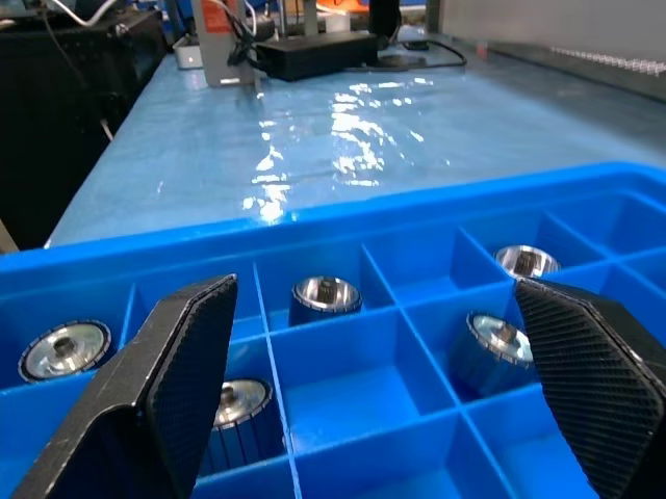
distance camera the metal rollers at (324, 294)
Answer in a sentence.
Along the camera's viewing axis, the metal rollers at (324, 294) is 187 mm out.
Please compute the straight-line distance between the metal rollers at (324, 294) and the spot at (206, 421). Answer in a sentence.
distance from the metal rollers at (324, 294) to the spot at (206, 421) is roughly 113 mm
Which of these two is further from the camera: the spot at (206, 421), the spot at (414, 256)? Answer in a sentence.
Of the spot at (206, 421) and the spot at (414, 256), the one farther from the camera is the spot at (414, 256).
Distance of the spot at (476, 103) from the lens? Answer in a sentence.
The estimated depth of the spot at (476, 103) from the camera is 577 mm.
Depth reading at the spot at (602, 355)? Answer in a sentence.
The spot at (602, 355) is at a depth of 71 mm.
